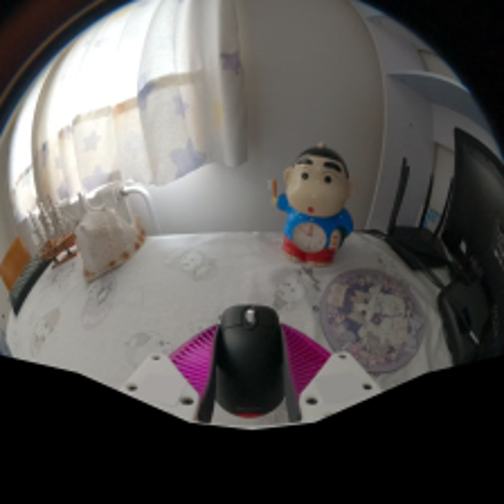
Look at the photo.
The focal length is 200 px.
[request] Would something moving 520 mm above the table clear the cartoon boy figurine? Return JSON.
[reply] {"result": true}
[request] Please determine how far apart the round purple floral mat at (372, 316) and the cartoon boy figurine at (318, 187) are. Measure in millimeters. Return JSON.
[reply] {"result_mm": 234}
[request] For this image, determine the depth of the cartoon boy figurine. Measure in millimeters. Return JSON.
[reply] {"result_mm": 280}
